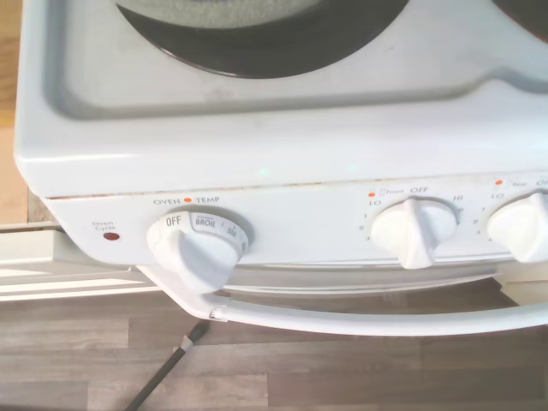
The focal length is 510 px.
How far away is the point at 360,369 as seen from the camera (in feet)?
3.741

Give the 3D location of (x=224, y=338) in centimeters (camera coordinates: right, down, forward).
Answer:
(-12.7, 29.3, 115.6)

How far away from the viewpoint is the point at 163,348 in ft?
3.874

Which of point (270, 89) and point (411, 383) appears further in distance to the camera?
point (411, 383)

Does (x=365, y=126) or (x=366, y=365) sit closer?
(x=365, y=126)

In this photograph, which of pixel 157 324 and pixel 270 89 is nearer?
pixel 270 89

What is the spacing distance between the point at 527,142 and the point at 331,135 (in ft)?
0.328

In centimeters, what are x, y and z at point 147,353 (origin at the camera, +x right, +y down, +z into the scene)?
(-30.5, 33.1, 118.0)

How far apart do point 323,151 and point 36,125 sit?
144 millimetres

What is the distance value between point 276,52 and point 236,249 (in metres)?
0.118

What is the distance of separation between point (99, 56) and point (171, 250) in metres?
0.112

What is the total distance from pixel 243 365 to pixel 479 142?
97.9 cm

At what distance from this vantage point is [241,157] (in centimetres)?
26.2

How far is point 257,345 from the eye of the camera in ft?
3.779

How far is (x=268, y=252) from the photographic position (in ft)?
1.148

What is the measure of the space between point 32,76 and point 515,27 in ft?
0.829

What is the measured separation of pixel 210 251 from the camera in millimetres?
312

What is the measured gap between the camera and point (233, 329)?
1.159m

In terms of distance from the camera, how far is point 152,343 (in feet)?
3.883

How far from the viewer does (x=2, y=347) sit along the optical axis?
1.193 metres

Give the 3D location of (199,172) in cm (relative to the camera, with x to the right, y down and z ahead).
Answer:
(-4.3, -1.9, 27.0)
